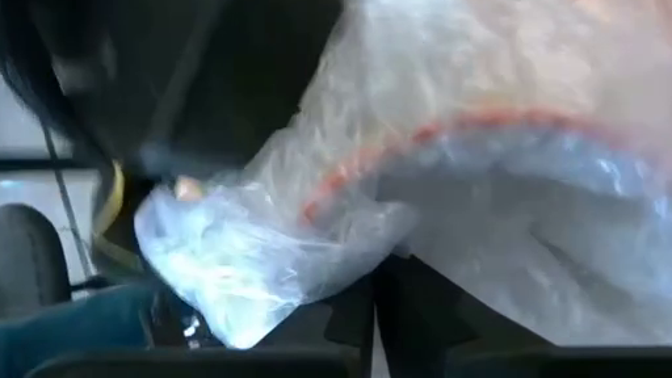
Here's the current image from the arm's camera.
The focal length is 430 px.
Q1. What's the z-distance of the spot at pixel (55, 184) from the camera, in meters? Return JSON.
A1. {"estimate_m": 2.130}

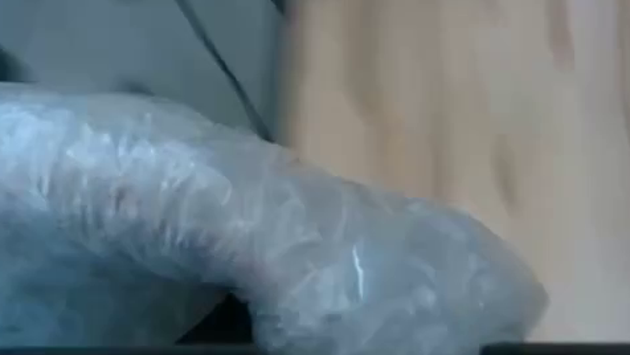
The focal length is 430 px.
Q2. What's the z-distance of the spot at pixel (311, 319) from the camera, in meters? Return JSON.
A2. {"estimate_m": 0.064}

